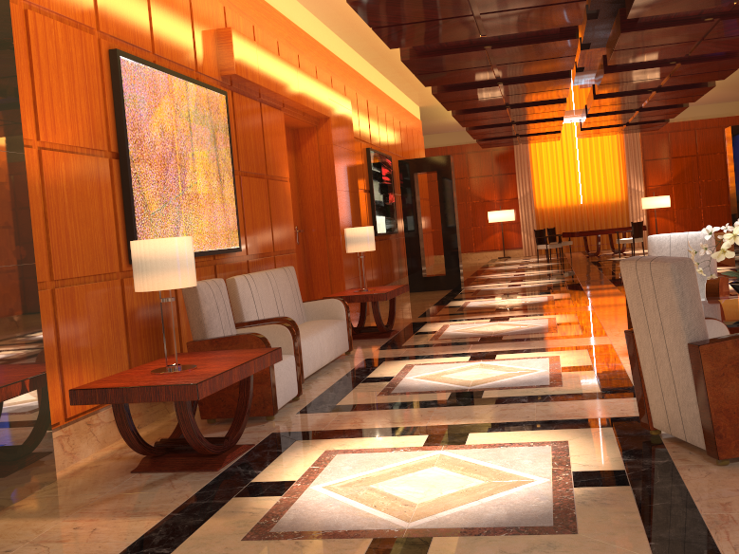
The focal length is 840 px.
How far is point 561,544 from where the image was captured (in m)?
3.10

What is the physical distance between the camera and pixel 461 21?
855cm

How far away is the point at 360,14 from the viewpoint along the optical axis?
797 centimetres

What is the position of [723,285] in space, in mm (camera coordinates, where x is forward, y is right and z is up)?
(6732, 2863, -65)

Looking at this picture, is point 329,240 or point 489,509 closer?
point 489,509

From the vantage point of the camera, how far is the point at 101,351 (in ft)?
17.5

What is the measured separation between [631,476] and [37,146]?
143 inches

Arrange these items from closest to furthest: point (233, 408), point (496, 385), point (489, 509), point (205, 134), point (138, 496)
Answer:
1. point (489, 509)
2. point (138, 496)
3. point (233, 408)
4. point (496, 385)
5. point (205, 134)

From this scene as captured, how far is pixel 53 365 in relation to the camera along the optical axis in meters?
4.81

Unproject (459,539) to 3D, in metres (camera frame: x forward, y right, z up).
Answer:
(3.25, 0.35, -1.01)

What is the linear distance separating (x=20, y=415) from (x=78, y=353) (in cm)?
71

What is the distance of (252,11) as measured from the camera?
8.72 m

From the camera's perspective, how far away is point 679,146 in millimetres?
25482

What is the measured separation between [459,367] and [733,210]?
9.76 metres

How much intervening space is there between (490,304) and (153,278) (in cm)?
829

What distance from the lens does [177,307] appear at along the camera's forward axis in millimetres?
6454

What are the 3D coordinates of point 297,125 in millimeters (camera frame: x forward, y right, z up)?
(10687, -918, 1929)

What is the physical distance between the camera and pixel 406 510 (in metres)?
3.64

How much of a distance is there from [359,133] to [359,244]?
14.1 feet

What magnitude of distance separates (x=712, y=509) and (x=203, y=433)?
329 centimetres

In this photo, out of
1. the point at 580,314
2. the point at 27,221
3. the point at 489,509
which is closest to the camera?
the point at 489,509

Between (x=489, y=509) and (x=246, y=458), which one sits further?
(x=246, y=458)

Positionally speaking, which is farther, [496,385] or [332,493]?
[496,385]
